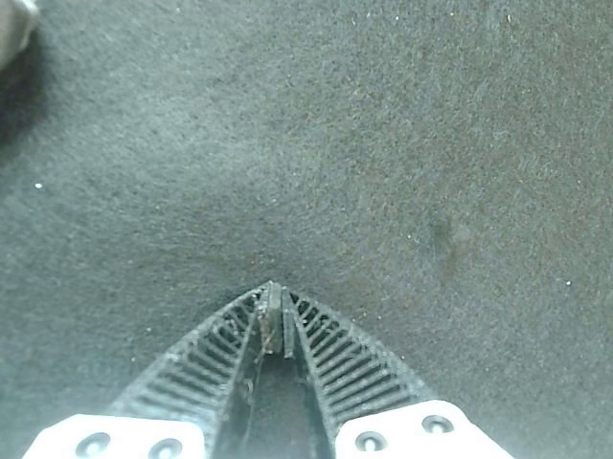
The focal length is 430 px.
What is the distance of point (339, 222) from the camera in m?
0.147

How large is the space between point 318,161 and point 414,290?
55 mm

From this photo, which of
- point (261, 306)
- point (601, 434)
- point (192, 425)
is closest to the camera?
point (192, 425)

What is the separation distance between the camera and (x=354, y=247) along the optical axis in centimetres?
14.7

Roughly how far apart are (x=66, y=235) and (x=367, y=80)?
111mm

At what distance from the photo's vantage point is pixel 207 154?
14.3 centimetres

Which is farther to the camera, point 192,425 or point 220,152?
point 220,152

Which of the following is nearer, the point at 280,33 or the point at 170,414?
the point at 170,414

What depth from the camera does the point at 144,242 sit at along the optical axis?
137mm

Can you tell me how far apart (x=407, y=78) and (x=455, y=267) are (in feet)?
0.227

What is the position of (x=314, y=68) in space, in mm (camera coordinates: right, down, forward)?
(5, -54, 151)

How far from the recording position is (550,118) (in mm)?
167

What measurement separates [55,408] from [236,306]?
6.4 centimetres

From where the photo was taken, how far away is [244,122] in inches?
5.75

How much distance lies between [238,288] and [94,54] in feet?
0.288

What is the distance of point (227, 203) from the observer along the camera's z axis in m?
0.142

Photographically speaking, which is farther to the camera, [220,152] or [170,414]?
[220,152]

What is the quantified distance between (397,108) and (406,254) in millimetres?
52

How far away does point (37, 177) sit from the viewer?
0.133 metres

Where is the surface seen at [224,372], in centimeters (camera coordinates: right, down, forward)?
(-1.7, 3.4, 9.9)

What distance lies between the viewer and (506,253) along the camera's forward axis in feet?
0.518

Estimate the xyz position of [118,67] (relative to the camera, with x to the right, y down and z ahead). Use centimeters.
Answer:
(-5.9, -5.0, 14.1)

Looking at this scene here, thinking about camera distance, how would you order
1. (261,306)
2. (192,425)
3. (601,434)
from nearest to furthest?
(192,425)
(261,306)
(601,434)
